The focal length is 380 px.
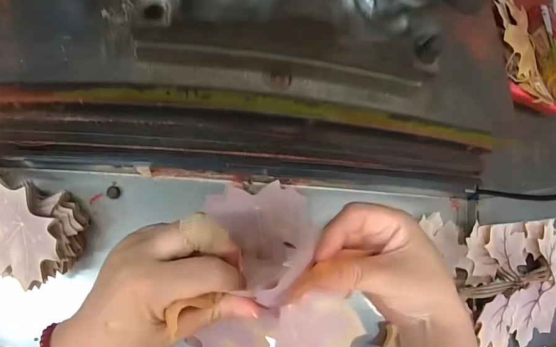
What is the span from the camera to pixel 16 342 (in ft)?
0.892

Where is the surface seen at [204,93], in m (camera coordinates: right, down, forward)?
(-0.051, -0.057, 0.265)

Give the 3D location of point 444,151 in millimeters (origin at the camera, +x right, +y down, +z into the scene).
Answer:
(162, -24, 347)

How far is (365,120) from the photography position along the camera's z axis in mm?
301

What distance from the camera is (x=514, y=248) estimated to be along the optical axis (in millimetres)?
401

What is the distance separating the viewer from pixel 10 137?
0.883ft

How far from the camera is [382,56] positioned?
0.236 m

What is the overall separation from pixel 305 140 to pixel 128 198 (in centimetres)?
16.6

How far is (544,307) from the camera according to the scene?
1.324 feet

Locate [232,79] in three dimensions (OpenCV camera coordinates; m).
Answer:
(-0.031, -0.065, 0.257)

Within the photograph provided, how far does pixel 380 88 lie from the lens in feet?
0.937

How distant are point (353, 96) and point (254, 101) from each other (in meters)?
0.073

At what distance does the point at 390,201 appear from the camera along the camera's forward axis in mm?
406

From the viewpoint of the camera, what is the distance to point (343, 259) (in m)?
0.233
